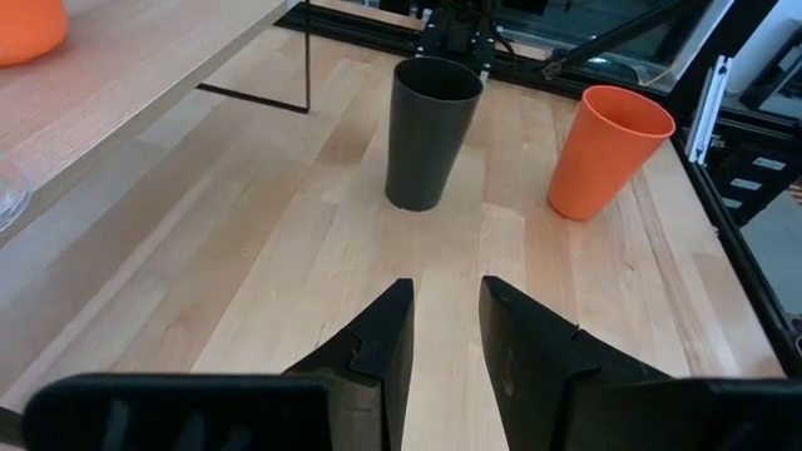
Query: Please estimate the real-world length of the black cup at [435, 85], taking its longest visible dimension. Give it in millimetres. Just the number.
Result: 143
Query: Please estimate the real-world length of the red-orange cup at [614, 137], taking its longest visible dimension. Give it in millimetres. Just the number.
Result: 131
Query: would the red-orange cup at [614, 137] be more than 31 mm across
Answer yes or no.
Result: Yes.
